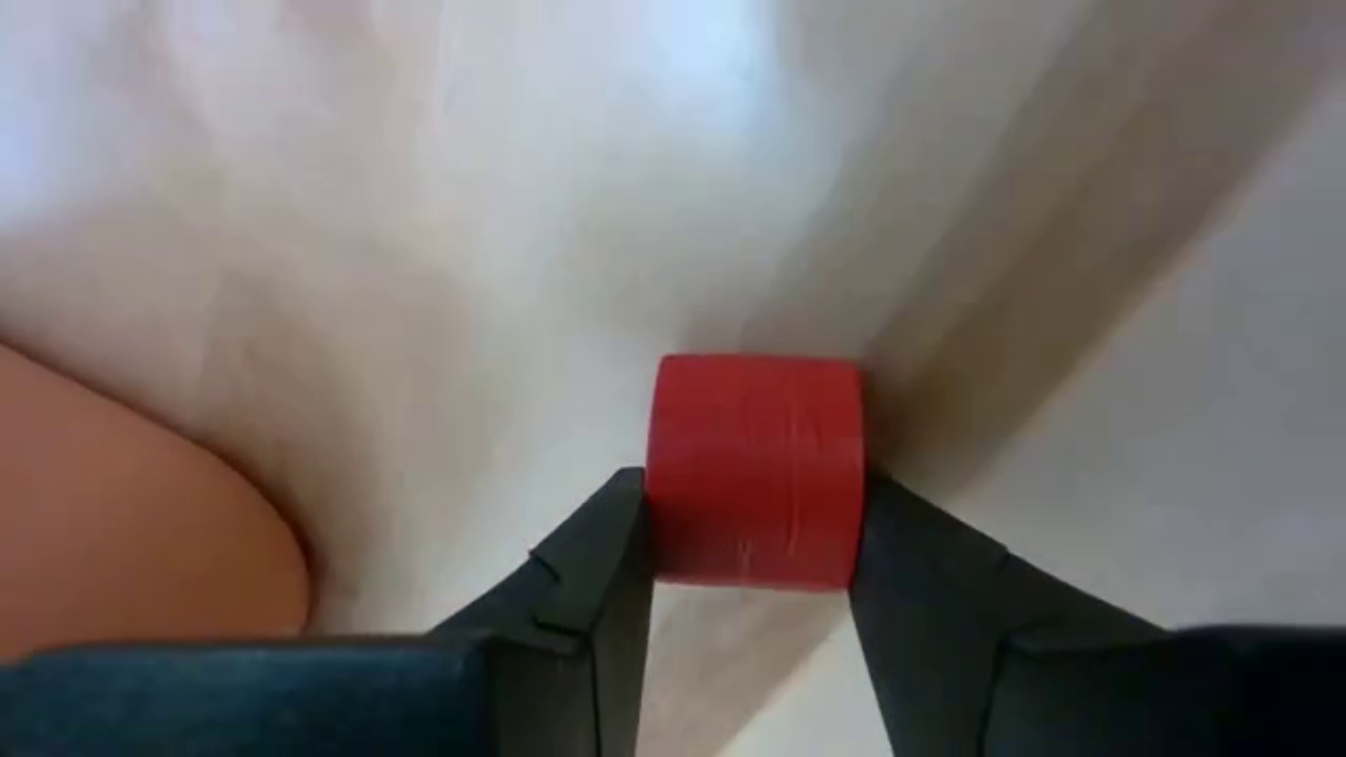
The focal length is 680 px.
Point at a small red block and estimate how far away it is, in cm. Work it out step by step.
Position in the image: (760, 467)
Opposite edges: (750, 587), (760, 356)
Size in the image = sqrt((760 - 750)^2 + (587 - 356)^2) = 231 px
Real size ≈ 3.1 cm
Depth = focal length * real size / size in the image = 680 * 3.1 / 231 = 9.1 cm
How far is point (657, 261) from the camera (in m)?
0.097
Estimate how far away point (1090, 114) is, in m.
0.078
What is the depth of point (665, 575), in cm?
9.3
